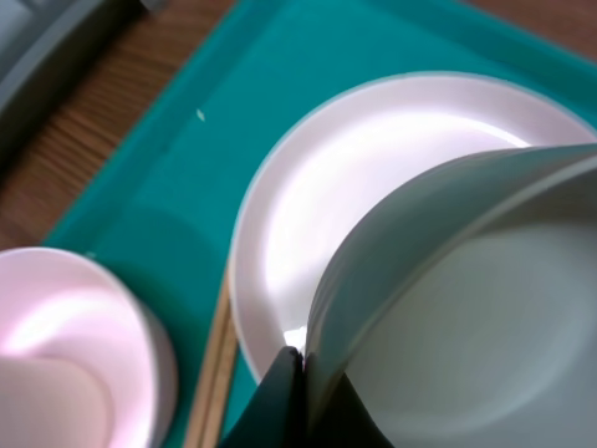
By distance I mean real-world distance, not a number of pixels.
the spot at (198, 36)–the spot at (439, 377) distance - 0.23 m
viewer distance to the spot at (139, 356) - 0.19 m
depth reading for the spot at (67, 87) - 0.25 m
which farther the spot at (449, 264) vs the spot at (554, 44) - the spot at (554, 44)
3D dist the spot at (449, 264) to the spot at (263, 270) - 0.09 m
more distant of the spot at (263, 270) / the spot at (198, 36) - the spot at (198, 36)
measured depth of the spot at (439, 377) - 0.13 m
